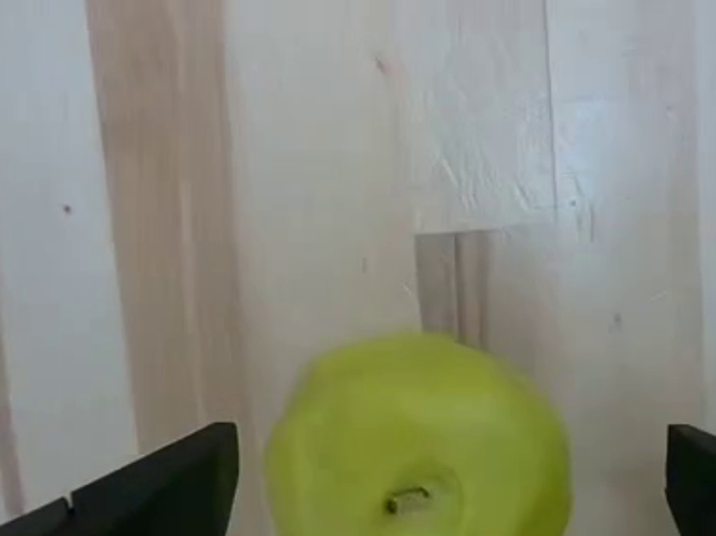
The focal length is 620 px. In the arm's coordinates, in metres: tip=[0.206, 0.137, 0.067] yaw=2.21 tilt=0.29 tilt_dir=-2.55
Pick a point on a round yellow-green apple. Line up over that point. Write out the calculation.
Round yellow-green apple: at (417, 482)
Where the gripper would land: (447, 431)
Gap right in the picture ≈ -0.006 m
Gap up in the picture ≈ -0.011 m
Picture right, in the arm's axes = (cos(yaw), sin(yaw)) = (cos(2.21), sin(2.21)) = (-0.597, 0.803)
Picture up, in the arm's axes = (-sin(yaw), cos(yaw)) = (-0.803, -0.597)
Move = gap right × picture right + gap up × picture up = -0.006 × (-0.597, 0.803) + (-0.011) × (-0.803, -0.597) = (0.012, 0.002) m
Goal = tip + move = (0.206, 0.137) + (0.012, 0.002) = (0.218, 0.139) m
Length of the move = √(0.012² + 0.002²) = 0.012 m
Already lined up (within 0.02 m)? 0.012 < 0.02, so yes
